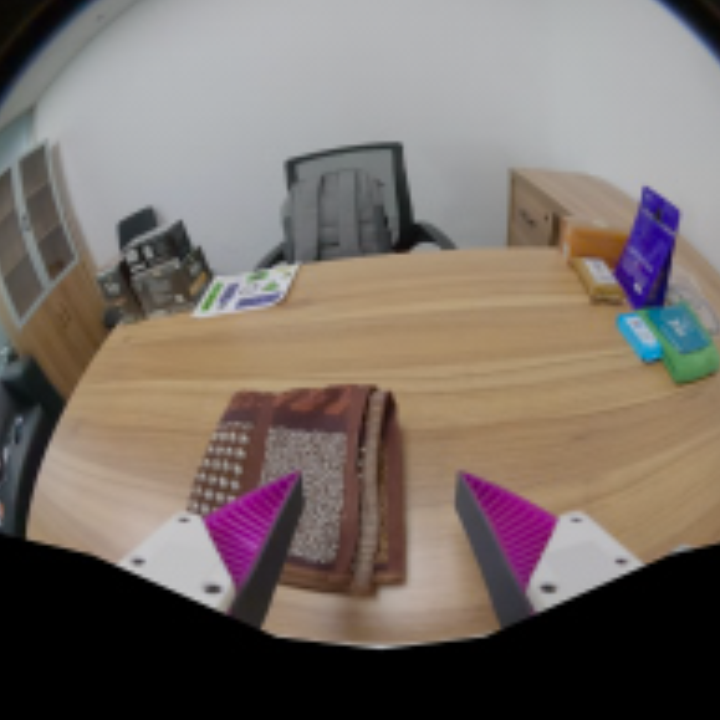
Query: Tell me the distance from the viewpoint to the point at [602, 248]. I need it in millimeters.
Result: about 446 mm
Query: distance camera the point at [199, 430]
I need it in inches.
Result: about 14.1 in
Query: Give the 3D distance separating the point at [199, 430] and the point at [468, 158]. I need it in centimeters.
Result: about 162.0 cm
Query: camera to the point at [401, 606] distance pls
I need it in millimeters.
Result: about 200 mm
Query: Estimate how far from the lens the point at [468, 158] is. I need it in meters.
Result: about 1.325 m
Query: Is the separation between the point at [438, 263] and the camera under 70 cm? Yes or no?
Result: yes
